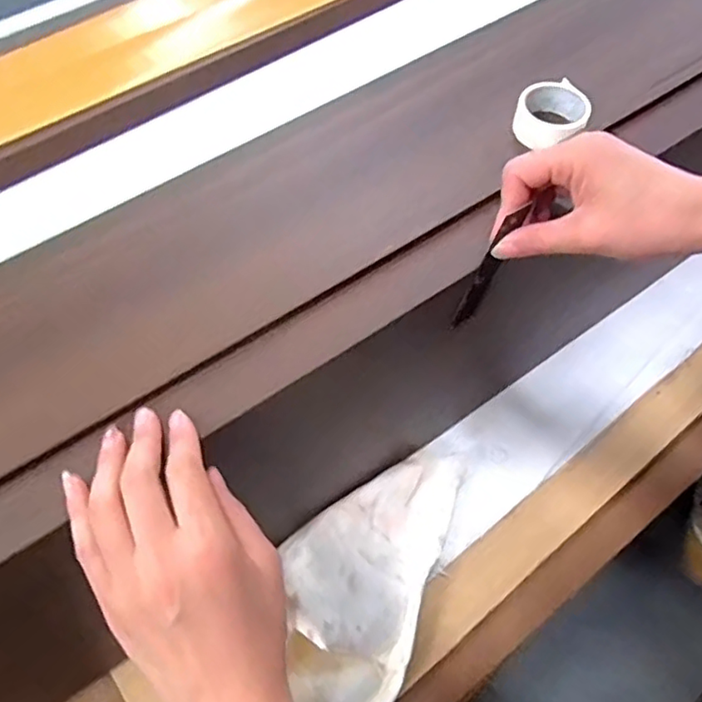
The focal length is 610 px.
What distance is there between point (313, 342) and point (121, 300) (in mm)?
515

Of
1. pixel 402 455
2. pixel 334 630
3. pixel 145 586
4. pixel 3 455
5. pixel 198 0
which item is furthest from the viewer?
pixel 198 0

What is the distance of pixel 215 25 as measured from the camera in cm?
109.1

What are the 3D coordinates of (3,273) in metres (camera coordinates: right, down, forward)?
(-0.418, -0.094, 0.729)

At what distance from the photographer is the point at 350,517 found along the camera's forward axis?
57.0 centimetres

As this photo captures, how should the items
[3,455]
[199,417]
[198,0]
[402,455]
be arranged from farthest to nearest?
[198,0]
[3,455]
[402,455]
[199,417]

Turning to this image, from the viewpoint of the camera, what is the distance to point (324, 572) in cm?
54.2

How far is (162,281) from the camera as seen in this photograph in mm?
813

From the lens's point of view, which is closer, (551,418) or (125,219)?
(551,418)

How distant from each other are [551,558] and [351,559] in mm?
212

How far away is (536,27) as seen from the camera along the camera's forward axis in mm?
976

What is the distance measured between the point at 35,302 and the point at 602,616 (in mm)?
815

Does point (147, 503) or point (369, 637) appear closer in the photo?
point (147, 503)

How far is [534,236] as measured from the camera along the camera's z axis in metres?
0.365

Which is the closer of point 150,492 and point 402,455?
point 150,492

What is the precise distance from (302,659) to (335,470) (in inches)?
7.06

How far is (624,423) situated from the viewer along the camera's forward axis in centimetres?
66.1

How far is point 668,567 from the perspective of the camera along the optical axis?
0.793m

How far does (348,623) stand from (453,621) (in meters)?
0.116

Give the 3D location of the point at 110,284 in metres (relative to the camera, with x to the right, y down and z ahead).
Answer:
(-0.313, -0.087, 0.786)

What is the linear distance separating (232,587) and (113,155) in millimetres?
1074

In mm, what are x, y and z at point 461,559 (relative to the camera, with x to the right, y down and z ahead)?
(108, 204, 593)

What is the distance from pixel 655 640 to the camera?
0.762 metres
